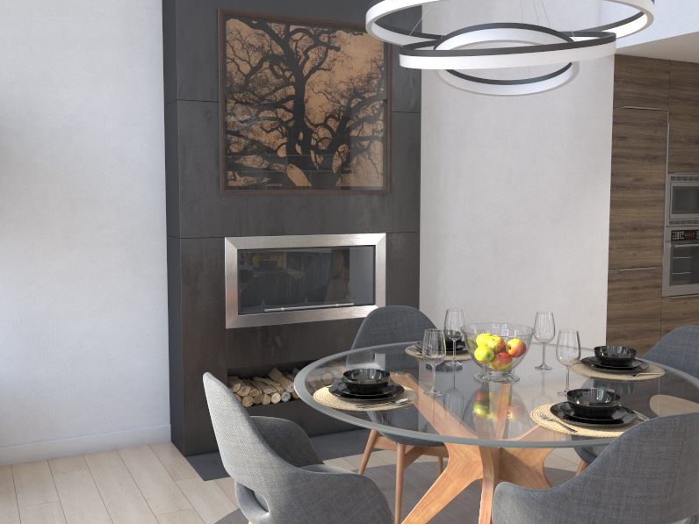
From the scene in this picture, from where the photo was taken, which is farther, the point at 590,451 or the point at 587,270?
the point at 587,270

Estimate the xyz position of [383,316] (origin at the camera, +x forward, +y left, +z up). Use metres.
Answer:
(3.82, -0.17, -0.27)

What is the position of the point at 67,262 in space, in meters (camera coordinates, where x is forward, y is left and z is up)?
(4.27, 1.53, 0.00)

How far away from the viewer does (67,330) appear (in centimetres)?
430

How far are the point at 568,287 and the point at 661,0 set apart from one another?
212 cm

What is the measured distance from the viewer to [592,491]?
2032 mm

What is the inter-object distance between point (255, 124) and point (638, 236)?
3.39m

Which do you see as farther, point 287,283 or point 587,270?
point 587,270

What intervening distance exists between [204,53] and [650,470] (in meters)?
3.13

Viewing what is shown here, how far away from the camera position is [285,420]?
9.45 feet

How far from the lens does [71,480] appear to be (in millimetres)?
3982

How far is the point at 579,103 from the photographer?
18.8 ft

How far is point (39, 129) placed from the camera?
163 inches

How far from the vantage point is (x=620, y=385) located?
9.10ft

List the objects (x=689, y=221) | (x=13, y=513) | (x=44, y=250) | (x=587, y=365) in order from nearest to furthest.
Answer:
(x=587, y=365)
(x=13, y=513)
(x=44, y=250)
(x=689, y=221)

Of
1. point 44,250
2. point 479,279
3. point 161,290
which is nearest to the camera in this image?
point 44,250

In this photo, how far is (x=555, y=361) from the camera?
3.17 meters

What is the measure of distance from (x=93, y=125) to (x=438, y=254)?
236 centimetres

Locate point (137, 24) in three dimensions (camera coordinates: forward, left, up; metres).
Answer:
(4.32, 1.17, 1.31)

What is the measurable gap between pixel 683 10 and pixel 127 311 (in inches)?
158

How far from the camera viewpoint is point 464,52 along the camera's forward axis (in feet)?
8.06

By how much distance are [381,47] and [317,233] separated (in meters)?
1.17

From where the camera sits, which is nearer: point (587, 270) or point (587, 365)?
point (587, 365)
